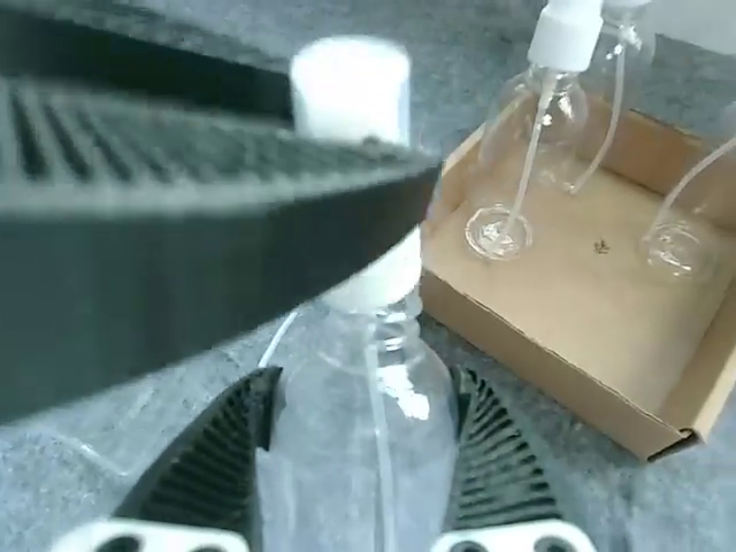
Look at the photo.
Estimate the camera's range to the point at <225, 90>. The depth is 102mm.
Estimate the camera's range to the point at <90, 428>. The depth is 226mm.
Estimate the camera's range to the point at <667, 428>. The depth is 189mm.
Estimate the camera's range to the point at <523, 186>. The depth is 228mm.
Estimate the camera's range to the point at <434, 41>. The depth is 393mm.
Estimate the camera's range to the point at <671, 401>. The depth is 224mm.
